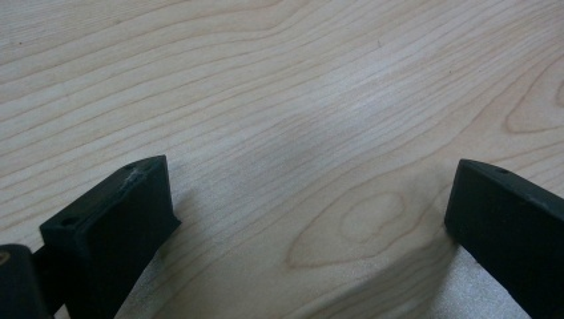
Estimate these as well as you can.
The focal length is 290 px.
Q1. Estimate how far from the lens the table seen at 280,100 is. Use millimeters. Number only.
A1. 117

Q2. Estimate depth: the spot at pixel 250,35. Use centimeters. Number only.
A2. 13

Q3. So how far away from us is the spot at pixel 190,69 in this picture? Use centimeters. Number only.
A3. 12

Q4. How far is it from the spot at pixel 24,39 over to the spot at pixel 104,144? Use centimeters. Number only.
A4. 7

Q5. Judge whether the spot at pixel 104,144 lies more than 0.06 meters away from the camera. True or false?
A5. True.

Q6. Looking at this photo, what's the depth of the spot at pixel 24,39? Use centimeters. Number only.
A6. 13

